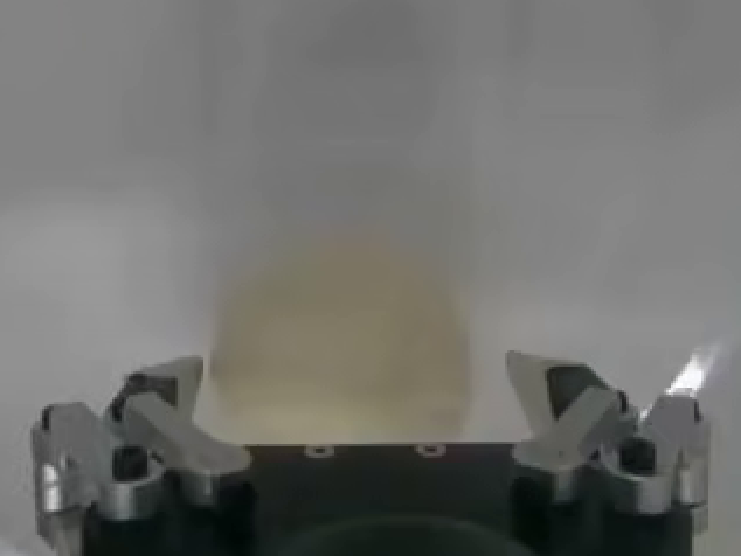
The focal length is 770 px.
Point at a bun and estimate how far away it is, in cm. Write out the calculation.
Pixel: (340, 332)
Opposite edges: (213, 341), (468, 341)
Size in pixels = 468 - 213 = 255 px
Actual size ~ 8.3 cm
Distance from the camera = focal length * actual size / size in pixels = 770 * 8.3 / 255 = 25.1 cm
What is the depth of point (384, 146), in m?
0.243
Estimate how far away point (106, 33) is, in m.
0.223
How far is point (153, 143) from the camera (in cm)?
22.8
